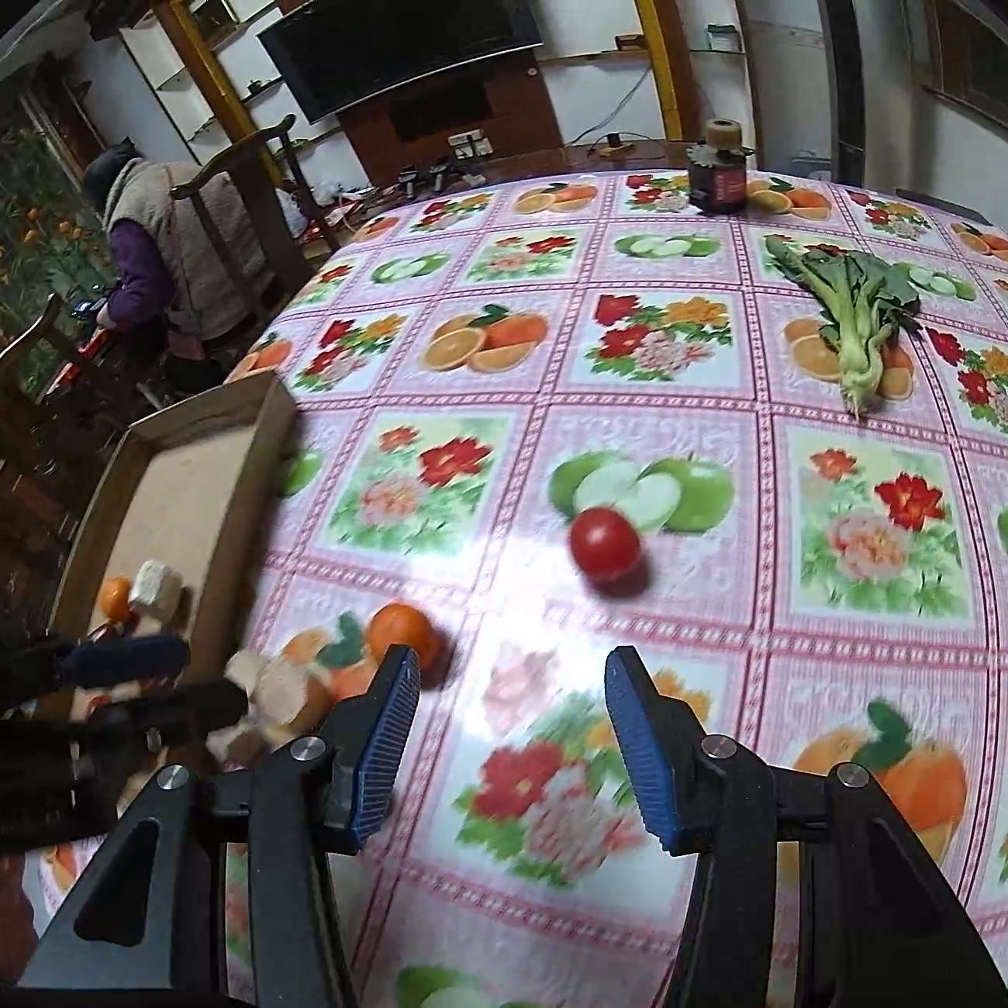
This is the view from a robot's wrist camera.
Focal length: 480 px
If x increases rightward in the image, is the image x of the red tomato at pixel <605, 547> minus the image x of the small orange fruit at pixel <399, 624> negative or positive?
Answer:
positive
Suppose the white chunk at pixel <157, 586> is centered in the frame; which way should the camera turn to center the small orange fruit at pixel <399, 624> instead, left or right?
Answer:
right
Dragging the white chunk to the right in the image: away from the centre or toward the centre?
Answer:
toward the centre
